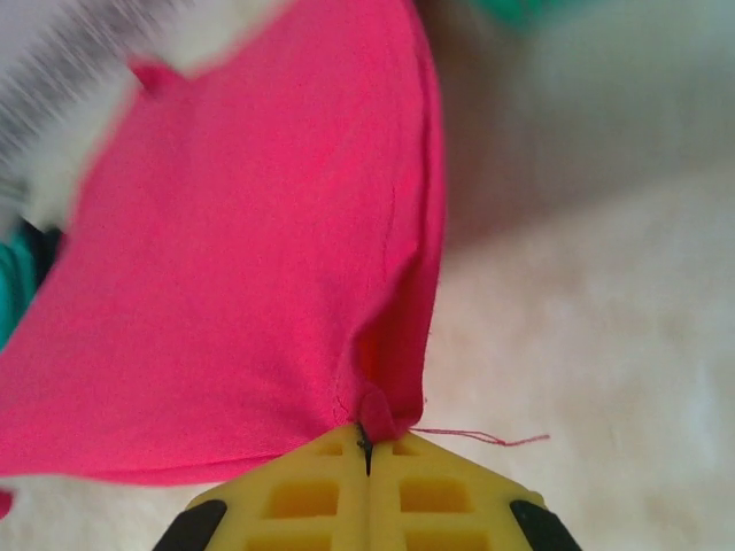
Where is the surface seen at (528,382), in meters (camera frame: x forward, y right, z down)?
(0.239, 0.085, 0.054)

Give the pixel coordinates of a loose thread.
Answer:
(484, 437)

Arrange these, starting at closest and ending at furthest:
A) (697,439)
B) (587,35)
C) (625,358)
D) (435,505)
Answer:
(435,505), (697,439), (625,358), (587,35)

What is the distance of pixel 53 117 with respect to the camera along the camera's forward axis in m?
0.67

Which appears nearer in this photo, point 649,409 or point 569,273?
point 649,409

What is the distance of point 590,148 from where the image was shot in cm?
24.6

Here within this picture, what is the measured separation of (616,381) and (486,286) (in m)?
0.08

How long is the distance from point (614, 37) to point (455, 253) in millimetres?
150

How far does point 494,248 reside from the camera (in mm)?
266

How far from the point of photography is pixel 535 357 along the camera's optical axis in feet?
0.78

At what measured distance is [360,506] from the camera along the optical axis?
0.06m

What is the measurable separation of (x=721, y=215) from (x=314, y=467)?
225 millimetres

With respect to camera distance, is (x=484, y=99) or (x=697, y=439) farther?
(x=484, y=99)

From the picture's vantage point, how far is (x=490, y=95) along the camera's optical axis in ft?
0.95

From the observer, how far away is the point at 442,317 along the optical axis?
0.905 ft

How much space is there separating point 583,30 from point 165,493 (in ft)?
1.54

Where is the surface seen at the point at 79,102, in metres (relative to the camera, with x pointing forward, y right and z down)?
(0.642, -0.414, -0.256)

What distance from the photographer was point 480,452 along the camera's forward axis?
0.803 feet
